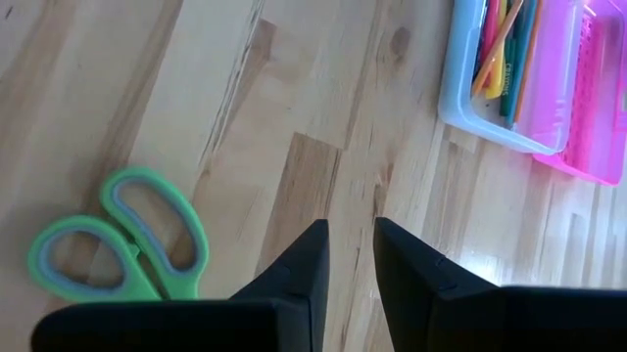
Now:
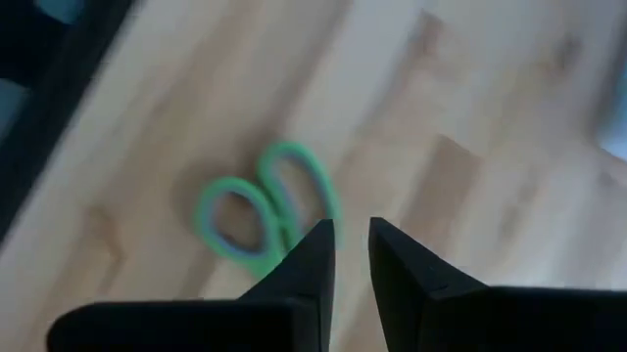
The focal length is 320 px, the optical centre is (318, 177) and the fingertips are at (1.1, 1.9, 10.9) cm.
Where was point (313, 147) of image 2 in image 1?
[163, 168]
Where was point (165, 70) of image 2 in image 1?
out of view
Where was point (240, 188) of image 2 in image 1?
[83, 225]
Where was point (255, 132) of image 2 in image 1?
[91, 161]
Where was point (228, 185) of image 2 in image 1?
[68, 224]
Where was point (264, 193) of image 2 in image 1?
[112, 224]
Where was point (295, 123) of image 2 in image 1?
[137, 146]
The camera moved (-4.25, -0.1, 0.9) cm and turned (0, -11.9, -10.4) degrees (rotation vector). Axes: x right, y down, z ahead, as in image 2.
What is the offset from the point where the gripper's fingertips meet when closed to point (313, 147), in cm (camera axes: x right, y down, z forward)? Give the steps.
Same point in image 1: (163, 168)
Lens distortion: small
Without the rotation = (163, 168) rotated by (0, 11.9, 10.4) degrees = (242, 149)
Shift in x = 242 − 313 = -71 px
Pixels from centre = 242 − 318 = -76 px
Depth = (focal length × move right − pixels from centre × move ahead) ÷ shift = (320 × (-4.25) − (-76) × 0.9) ÷ (-71) = (-1360 − (-68.4)) ÷ (-71) = -1291.6 ÷ (-71) = 18.2 cm
Right of the camera = (x − centre x) × depth ÷ focal length = (313 − 318) × 18.2 ÷ 320 = -0.3 cm
Down from the camera = (y − centre y) × depth ÷ focal length = (147 − 177) × 18.2 ÷ 320 = -1.7 cm
From the fingertips = (right, down, depth) − fingertips = (-0.3, -1.7, 18.2) − (1.1, 1.9, 10.9) = (-1.4, -3.6, 7.3) cm
Between the fingers? no
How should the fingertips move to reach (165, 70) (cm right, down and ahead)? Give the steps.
Same point in image 1: out of view, so can't triangulate
Depth by eye ≈ 15.9 cm
Right of the camera = (x − centre x) × depth ÷ focal length = (165 − 318) × 15.9 ÷ 320 = -7.6 cm
Down from the camera = (y − centre y) × depth ÷ focal length = (70 − 177) × 15.9 ÷ 320 = -5.3 cm
From the fingertips = (right, down, depth) − fingertips = (-7.6, -5.3, 15.9) − (1.1, 1.9, 10.9) = (-8.7, -7.2, 5.0) cm
Between the fingers? no
